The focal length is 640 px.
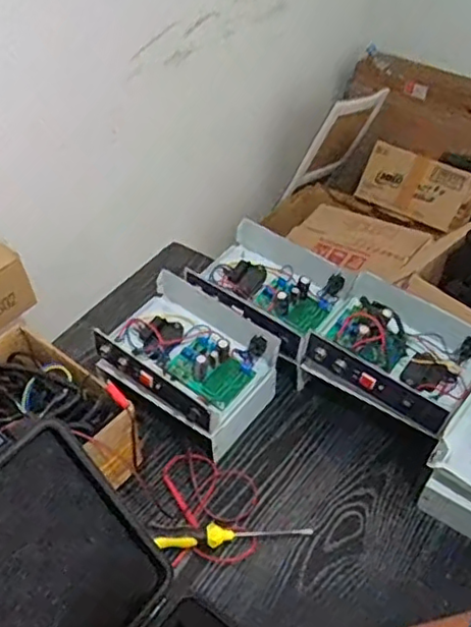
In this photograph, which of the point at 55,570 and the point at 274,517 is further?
the point at 274,517

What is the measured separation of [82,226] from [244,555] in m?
1.679

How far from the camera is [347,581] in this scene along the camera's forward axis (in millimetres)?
727

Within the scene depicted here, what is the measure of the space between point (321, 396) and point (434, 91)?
1.545m

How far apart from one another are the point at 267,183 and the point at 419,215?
0.489m

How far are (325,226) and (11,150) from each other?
107.9 cm

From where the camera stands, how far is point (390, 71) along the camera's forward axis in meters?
2.099

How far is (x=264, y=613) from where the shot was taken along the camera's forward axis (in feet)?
2.254

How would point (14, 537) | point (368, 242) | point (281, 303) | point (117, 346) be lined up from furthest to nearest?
point (368, 242)
point (281, 303)
point (117, 346)
point (14, 537)

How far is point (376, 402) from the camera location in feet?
2.691

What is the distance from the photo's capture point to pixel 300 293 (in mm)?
921

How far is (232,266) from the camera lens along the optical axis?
3.169ft

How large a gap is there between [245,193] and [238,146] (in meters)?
0.169

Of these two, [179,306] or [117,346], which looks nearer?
[117,346]

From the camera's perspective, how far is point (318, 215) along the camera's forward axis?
175.9 centimetres

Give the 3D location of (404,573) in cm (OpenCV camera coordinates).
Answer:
(19.8, 30.6, 73.6)

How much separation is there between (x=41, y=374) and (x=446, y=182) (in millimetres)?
1487

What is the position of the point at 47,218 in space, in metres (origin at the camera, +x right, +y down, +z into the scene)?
(-0.655, -0.331, 2.224)

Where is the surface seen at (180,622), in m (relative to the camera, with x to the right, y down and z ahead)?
(-0.053, 0.300, 0.599)

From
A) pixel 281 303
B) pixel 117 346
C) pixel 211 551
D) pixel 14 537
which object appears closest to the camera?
pixel 14 537

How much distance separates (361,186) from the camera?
2.018 metres

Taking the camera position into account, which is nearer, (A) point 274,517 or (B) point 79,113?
(A) point 274,517

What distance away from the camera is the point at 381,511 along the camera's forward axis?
0.788m
